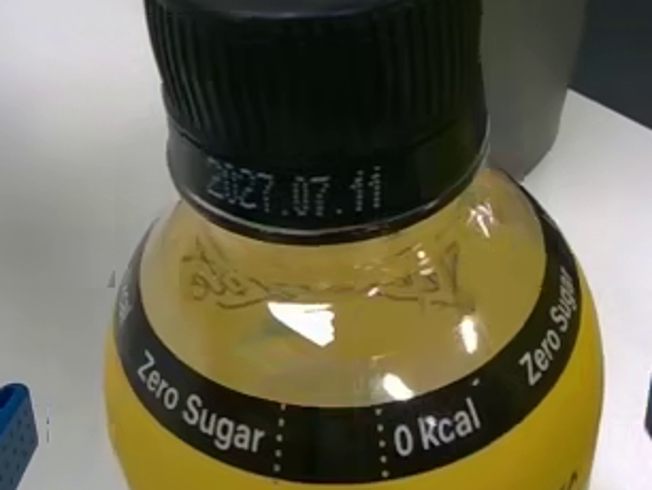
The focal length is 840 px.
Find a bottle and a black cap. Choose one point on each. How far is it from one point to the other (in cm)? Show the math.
Bottle: pixel (363, 418), depth ≈ 8.2 cm
Black cap: pixel (316, 58), depth ≈ 6.7 cm
Difference in the image plane ≈ 3.4 cm
Depth difference = 8.2 - 6.7 = 1.5 cm
Distance = √(difference in the image plane² + depth difference²) = √(3.4² + 1.5²) = 3.7 cm
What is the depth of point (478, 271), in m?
0.088
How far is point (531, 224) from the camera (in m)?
0.098
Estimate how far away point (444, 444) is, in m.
0.082
